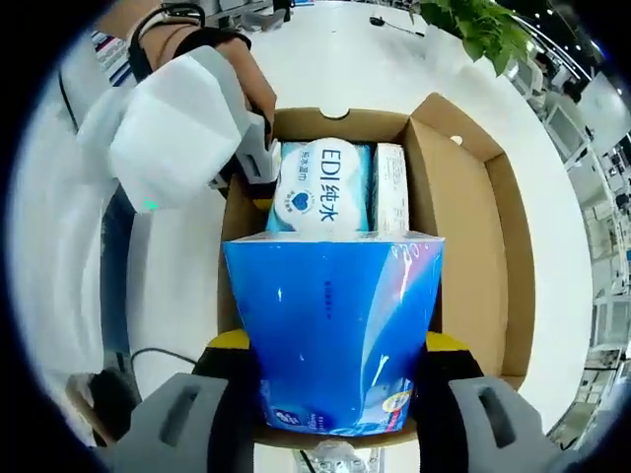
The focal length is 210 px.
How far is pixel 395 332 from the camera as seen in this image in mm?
74

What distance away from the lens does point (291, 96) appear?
29.4 cm

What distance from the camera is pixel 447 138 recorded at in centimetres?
18.9

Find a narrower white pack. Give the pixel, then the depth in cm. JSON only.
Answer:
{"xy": [391, 191], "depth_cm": 17.5}

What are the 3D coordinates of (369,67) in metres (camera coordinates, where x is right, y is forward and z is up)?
(0.089, 0.335, 0.377)

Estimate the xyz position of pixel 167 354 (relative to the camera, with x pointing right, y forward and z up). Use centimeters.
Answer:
(-21.6, 18.1, -15.4)

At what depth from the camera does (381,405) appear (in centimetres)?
7.1

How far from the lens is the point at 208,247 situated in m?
0.222

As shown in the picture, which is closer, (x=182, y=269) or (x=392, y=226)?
(x=392, y=226)

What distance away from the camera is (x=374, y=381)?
7.2cm

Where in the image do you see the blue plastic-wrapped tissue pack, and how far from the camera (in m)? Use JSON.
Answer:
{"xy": [333, 330], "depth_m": 0.074}

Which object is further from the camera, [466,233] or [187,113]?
[466,233]

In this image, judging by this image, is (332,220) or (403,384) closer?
(403,384)

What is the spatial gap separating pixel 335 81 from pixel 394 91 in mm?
115

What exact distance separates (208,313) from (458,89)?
0.681 meters

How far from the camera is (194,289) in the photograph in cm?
20.8

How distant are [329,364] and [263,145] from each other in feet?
0.453

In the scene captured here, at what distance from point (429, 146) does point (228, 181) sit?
0.188 m

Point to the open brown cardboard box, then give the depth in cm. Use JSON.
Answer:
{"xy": [462, 246], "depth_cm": 14.9}

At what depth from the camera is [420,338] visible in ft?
0.253
